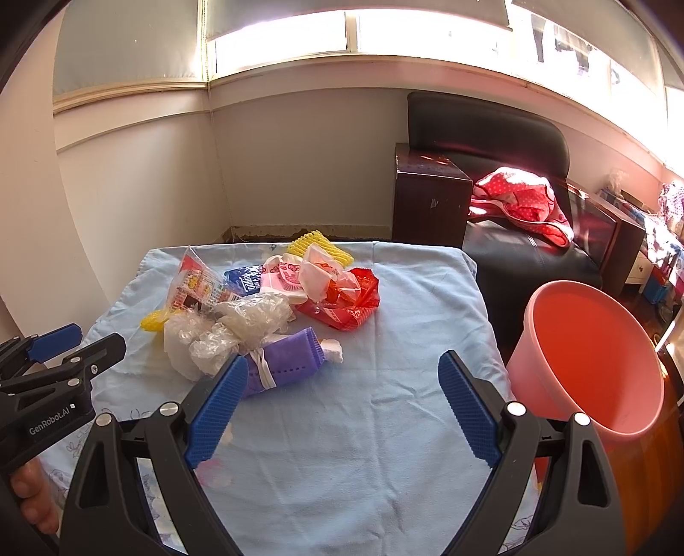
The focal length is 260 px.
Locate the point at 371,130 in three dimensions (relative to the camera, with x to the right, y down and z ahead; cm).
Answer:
(13.4, -70.8, 108.7)

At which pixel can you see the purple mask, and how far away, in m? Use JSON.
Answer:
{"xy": [284, 362], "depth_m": 0.200}

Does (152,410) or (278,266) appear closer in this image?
(152,410)

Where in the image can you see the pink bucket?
[594,359]

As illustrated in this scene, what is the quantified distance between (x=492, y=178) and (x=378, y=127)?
2.010ft

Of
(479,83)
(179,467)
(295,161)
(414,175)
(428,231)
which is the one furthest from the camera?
(295,161)

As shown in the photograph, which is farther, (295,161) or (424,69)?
(295,161)

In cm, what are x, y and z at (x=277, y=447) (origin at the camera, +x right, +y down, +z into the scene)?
(-5.0, 12.5, 16.8)

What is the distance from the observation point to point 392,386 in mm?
212

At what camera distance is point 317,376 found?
0.224m

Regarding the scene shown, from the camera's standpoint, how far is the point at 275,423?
0.607 ft

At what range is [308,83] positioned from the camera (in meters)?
0.948

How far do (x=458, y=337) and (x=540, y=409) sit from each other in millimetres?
117

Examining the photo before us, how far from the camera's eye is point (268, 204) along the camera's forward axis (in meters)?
1.401

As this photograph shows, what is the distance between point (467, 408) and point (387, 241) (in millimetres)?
1380

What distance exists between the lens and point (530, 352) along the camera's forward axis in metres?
0.182

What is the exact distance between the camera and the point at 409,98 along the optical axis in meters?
0.917

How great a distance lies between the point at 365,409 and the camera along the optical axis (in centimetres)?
19.5

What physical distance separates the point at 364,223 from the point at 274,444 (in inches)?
52.48
